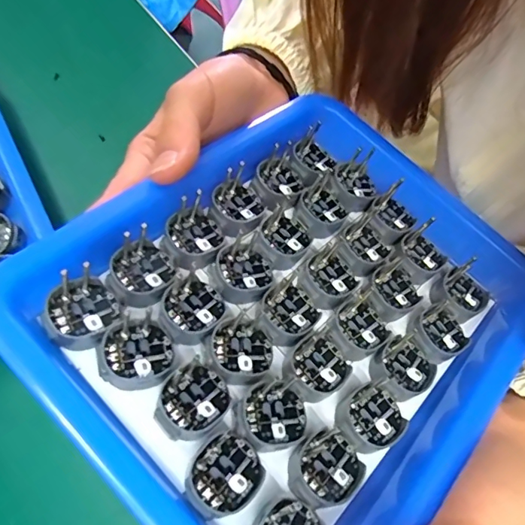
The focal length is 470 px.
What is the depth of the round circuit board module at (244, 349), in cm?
19.9
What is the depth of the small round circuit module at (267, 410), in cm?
19.2
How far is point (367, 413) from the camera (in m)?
0.197
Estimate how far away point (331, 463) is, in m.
0.180
